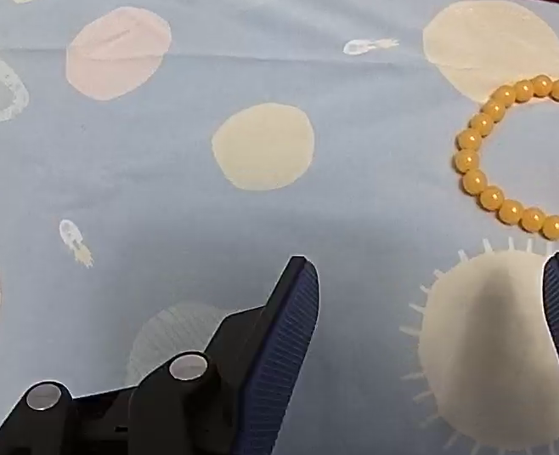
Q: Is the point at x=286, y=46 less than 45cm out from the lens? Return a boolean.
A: true
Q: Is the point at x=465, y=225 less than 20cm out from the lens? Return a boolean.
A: true
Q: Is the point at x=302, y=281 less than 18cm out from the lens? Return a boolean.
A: true
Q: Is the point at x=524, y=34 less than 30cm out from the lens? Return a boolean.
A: true
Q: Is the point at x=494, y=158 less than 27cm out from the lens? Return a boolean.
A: true
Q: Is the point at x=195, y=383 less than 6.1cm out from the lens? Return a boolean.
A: false
